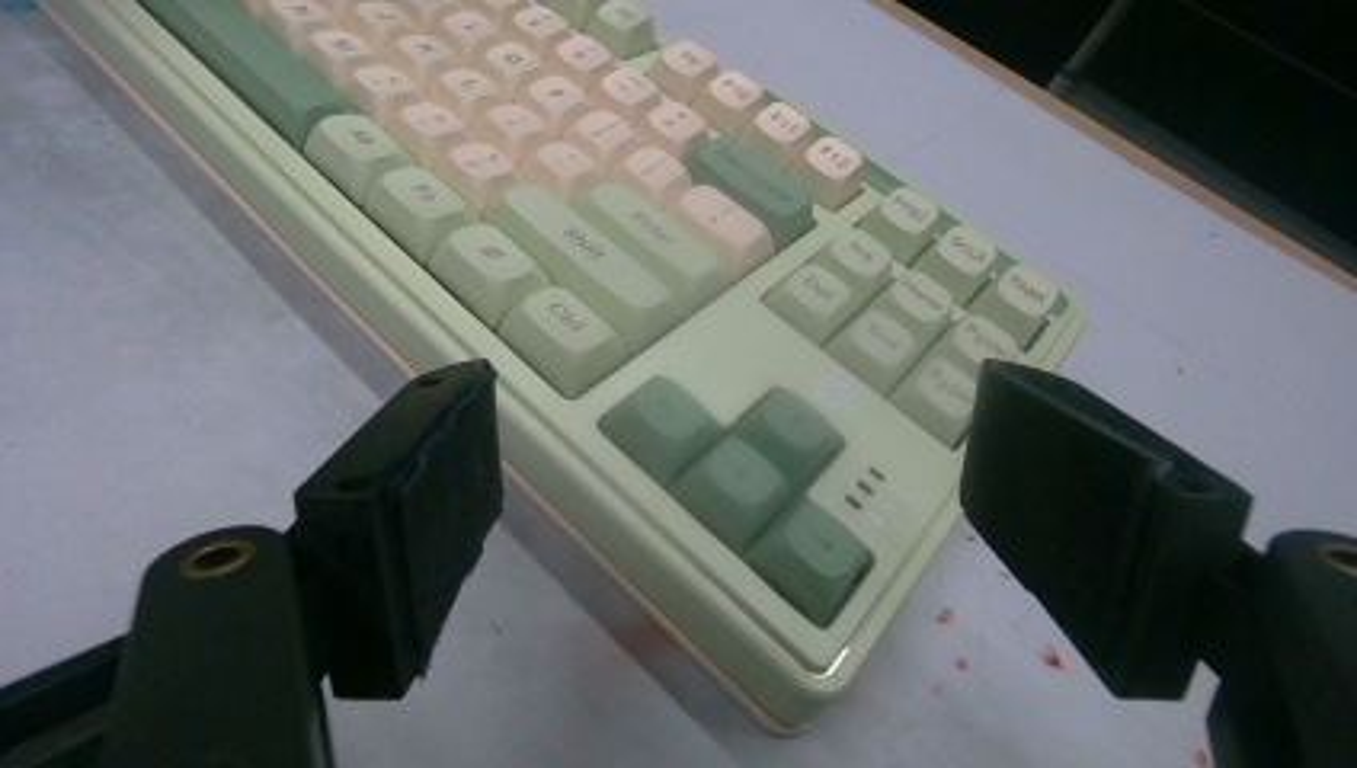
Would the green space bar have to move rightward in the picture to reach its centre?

yes

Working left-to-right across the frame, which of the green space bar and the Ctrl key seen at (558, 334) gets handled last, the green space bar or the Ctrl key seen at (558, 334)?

the Ctrl key

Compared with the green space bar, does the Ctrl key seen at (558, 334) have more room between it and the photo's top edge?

yes

